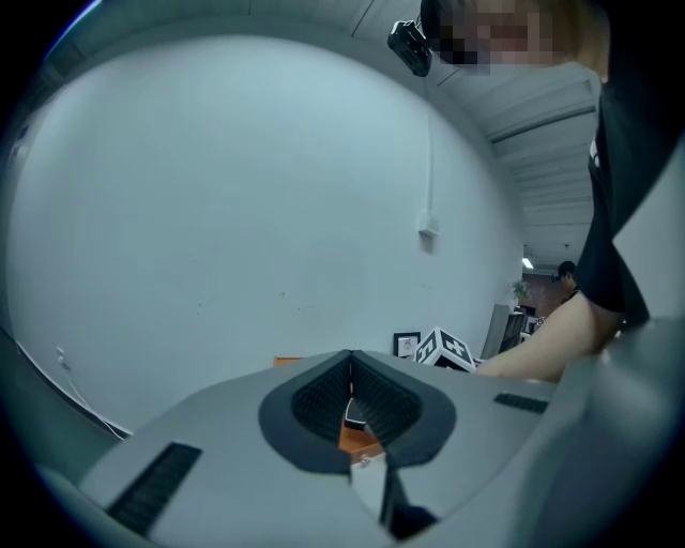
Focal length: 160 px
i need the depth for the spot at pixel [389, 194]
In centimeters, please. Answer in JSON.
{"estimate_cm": 57.0}
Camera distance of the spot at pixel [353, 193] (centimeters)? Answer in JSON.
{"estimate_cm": 51.8}
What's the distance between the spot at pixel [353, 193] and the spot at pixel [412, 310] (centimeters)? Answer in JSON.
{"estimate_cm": 52.1}
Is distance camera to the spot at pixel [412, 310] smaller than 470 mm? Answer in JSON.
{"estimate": false}
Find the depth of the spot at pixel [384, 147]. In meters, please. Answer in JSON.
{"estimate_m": 0.553}
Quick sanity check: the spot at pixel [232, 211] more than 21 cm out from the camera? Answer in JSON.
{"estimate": true}
